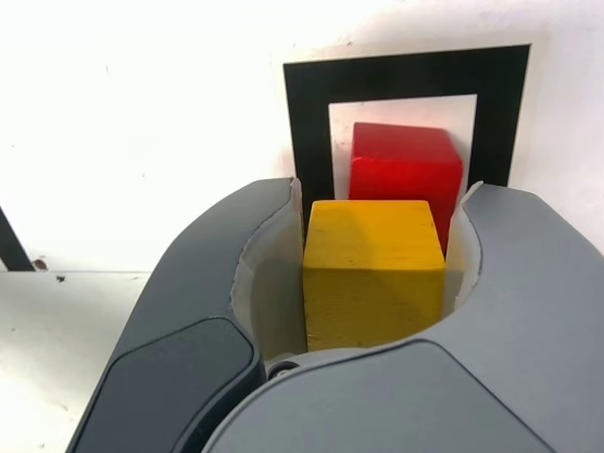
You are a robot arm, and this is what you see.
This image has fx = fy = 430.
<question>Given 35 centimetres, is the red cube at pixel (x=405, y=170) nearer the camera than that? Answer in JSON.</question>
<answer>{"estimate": true}</answer>
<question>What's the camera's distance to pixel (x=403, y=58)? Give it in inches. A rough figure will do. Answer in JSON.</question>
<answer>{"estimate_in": 7}</answer>
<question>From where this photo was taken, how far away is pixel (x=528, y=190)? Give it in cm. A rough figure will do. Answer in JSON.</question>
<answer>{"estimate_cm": 19}</answer>
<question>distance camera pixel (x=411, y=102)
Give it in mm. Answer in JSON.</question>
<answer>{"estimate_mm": 179}</answer>
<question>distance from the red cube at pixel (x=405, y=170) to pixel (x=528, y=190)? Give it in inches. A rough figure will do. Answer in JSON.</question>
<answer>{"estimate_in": 3}</answer>
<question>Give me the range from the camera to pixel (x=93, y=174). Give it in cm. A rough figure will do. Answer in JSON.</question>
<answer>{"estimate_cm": 22}</answer>
